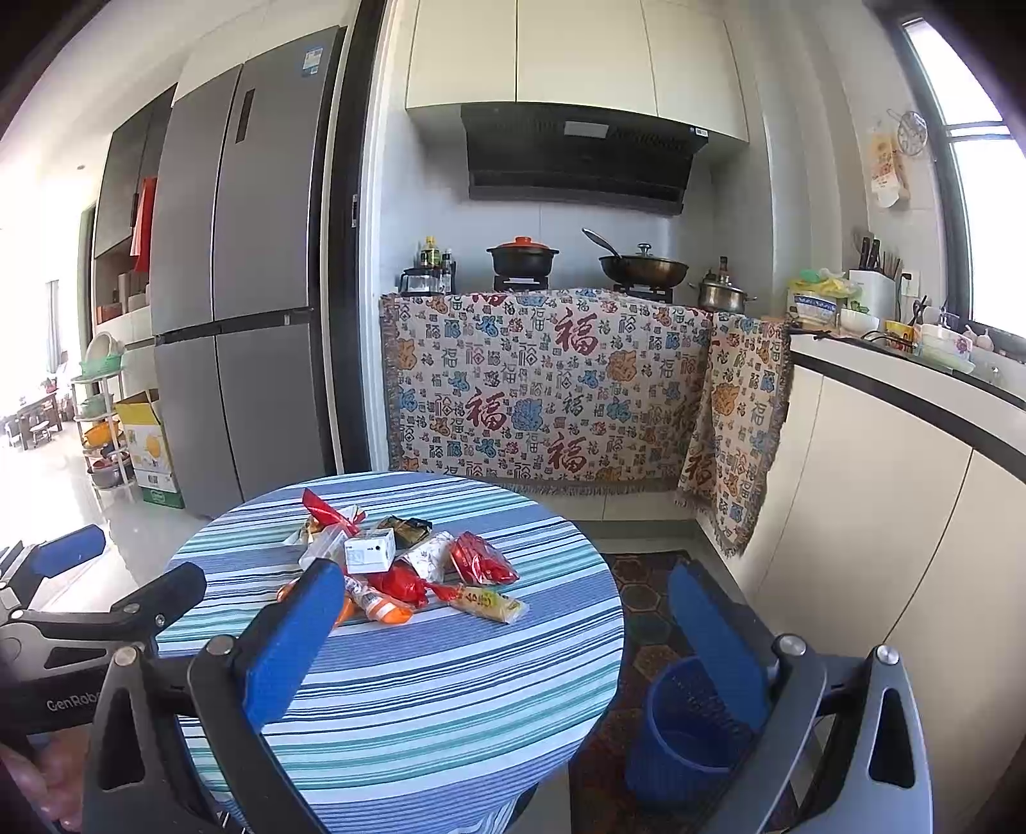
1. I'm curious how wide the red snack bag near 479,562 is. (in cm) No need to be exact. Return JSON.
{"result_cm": 8}
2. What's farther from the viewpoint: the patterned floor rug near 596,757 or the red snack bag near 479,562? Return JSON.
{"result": "patterned floor rug"}
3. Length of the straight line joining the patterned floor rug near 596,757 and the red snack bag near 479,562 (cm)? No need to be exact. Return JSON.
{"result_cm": 53}
